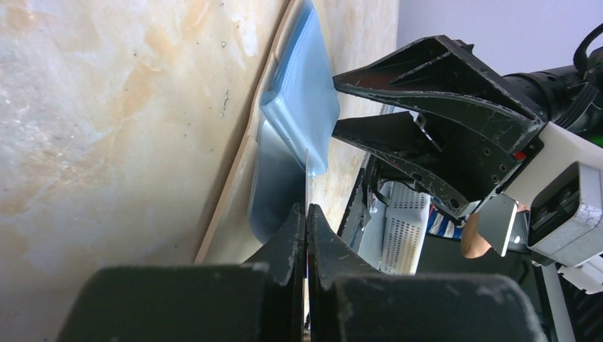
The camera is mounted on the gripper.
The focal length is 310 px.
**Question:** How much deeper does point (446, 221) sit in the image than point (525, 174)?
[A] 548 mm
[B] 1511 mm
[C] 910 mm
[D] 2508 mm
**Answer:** [B] 1511 mm

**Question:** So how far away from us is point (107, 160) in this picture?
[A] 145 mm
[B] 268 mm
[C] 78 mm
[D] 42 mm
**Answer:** [C] 78 mm

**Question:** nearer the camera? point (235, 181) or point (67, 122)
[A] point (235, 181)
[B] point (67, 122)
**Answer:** [B] point (67, 122)

